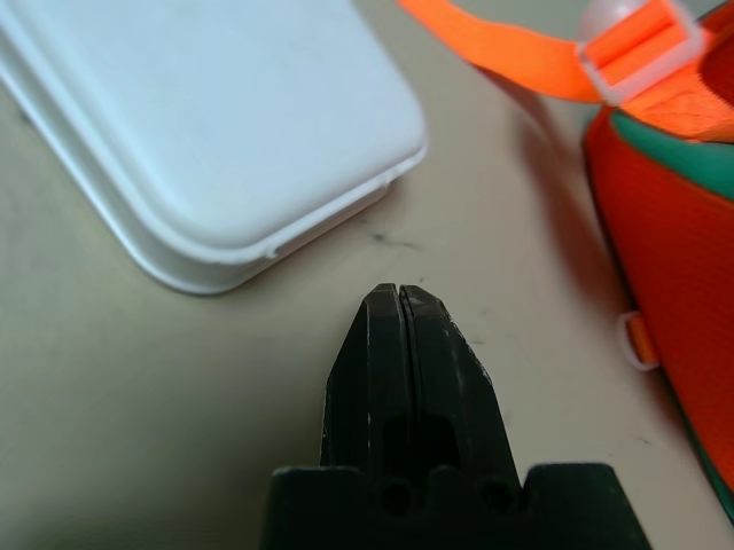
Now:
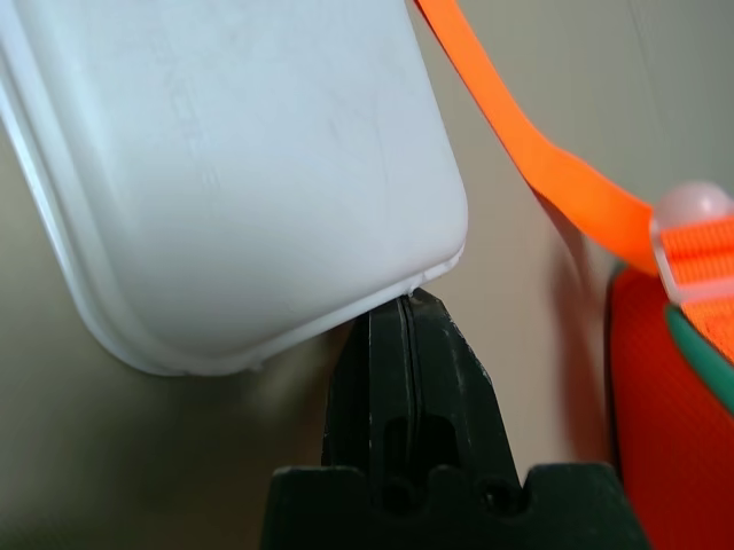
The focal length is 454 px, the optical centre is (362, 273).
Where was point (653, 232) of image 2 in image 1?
[578, 52]
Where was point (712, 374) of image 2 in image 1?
[660, 150]
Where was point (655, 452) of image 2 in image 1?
[656, 266]
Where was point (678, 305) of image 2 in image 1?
[618, 106]
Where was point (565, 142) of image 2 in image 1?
[499, 20]
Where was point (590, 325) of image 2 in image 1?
[570, 179]
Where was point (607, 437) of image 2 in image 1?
[616, 276]
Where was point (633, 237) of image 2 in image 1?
[579, 77]
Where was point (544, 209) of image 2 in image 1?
[491, 82]
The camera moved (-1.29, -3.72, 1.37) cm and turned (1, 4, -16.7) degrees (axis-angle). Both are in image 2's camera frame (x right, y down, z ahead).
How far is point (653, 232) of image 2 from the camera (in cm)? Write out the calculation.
Match in image 1: (578, 52)
Lens distortion: small
Without the rotation = (578, 52) rotated by (-1, -4, 16.7) degrees = (590, 133)
Shift in y = 133 - 232 = -99 px
Pixels from centre = 133 - 273 = -140 px
Depth = (focal length * move down - pixels from centre * move ahead) / shift = (454 * (-3.72) - (-140) * 1.37) / (-99) = (-1688.88 - (-191.8)) / (-99) = -1497.08 / (-99) = 15.1 cm
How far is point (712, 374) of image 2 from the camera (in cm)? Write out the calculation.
Match in image 1: (660, 150)
Lens distortion: small
Without the rotation = (660, 150) rotated by (-1, -4, 16.7) degrees = (636, 245)
Shift in y = 245 - 374 = -129 px
Pixels from centre = 245 - 273 = -28 px
Depth = (focal length * move down - pixels from centre * move ahead) / shift = (454 * (-3.72) - (-28) * 1.37) / (-129) = (-1688.88 - (-38.36)) / (-129) = -1650.52 / (-129) = 12.8 cm
